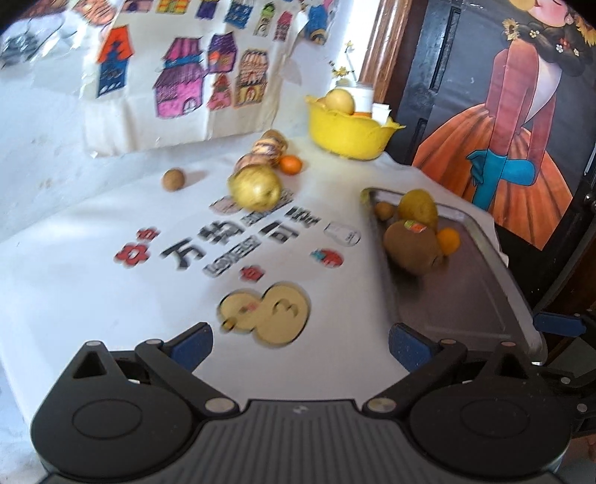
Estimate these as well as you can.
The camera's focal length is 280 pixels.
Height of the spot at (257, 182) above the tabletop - 39 millimetres
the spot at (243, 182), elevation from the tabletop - 35 millimetres
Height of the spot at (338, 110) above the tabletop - 99 millimetres
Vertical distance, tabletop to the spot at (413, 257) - 28 millimetres
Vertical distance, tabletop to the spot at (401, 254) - 24 millimetres
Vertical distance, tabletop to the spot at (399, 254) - 22 millimetres
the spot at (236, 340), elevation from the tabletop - 0 millimetres
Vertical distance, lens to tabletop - 155 millimetres
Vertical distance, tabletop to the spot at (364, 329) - 0 millimetres
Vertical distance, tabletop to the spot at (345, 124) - 76 millimetres
